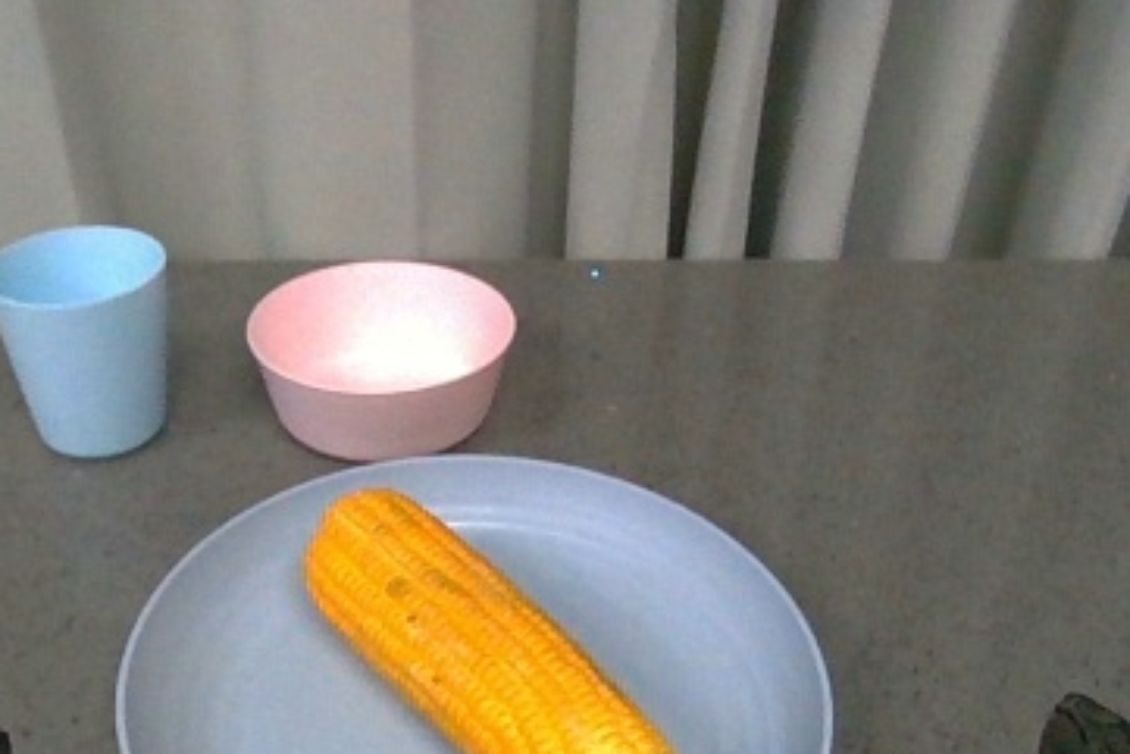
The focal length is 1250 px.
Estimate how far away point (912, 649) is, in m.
0.442
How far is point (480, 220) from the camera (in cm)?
71.7
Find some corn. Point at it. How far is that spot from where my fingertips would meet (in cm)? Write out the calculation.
Where the fingertips would meet: at (515, 735), depth: about 10.0 cm
Corn: at (433, 614), depth: about 38.7 cm
Ahead = object depth - fingertip depth = 38.7 - 10.0 = 28.7 cm
Right of the fingertips: about -0.3 cm
Down from the fingertips: about 2.7 cm
Total distance = sqrt(ahead^2 + right^2 + down^2) = sqrt(28.7^2 + (-0.3)^2 + 2.7^2) = 28.8 cm
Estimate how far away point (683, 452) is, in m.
0.548
